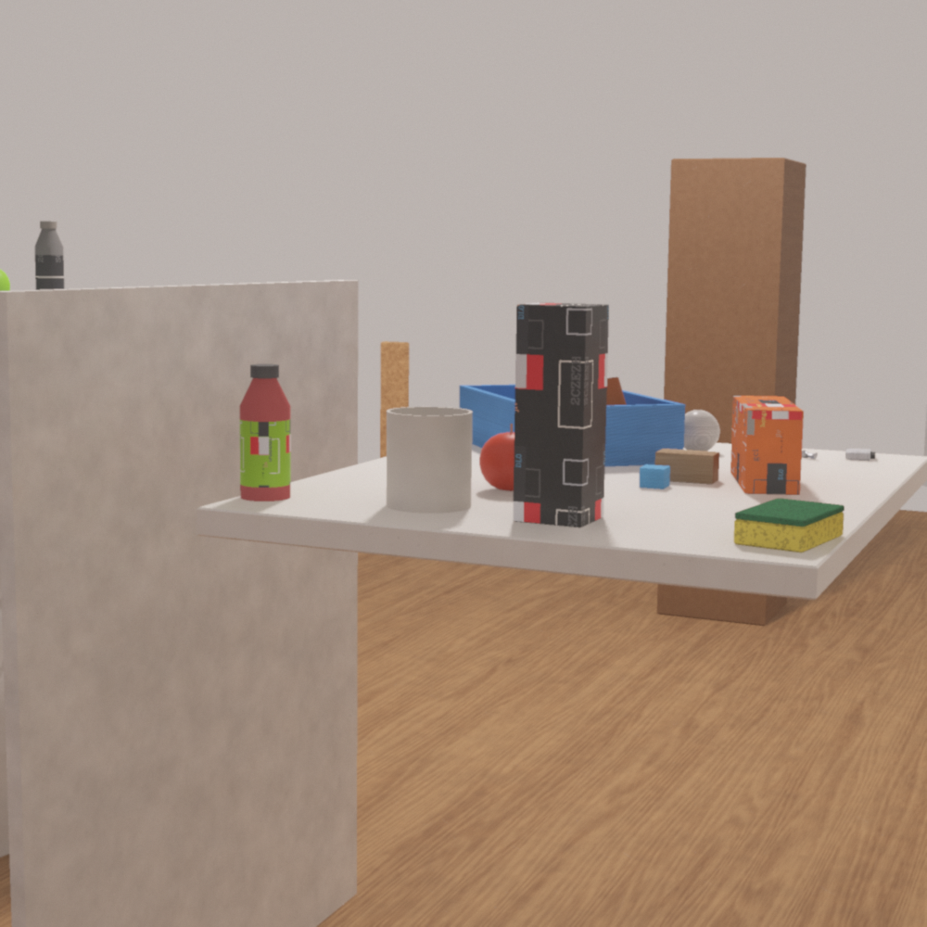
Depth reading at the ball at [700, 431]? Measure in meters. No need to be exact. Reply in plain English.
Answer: I'd say 2.0 metres.
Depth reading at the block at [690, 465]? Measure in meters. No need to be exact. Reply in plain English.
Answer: I'd say 1.7 metres.
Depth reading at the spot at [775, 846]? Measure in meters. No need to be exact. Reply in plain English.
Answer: I'd say 2.7 metres.
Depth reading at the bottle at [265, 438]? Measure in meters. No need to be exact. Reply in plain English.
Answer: I'd say 1.6 metres.
